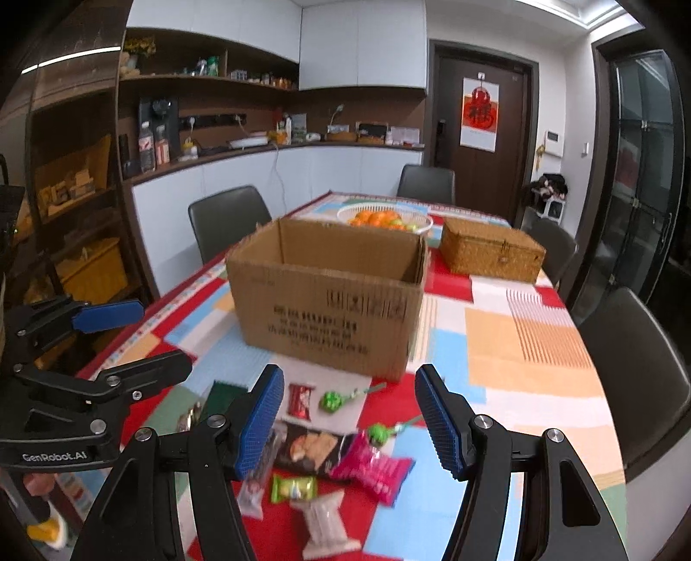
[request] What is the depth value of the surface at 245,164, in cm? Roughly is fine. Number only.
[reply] 127
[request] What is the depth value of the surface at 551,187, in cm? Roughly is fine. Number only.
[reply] 154
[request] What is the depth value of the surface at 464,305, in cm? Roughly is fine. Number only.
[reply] 48
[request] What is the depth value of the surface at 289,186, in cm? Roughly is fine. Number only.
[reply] 176
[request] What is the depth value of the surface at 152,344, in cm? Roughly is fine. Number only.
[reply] 36
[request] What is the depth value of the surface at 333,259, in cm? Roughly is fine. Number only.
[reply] 41
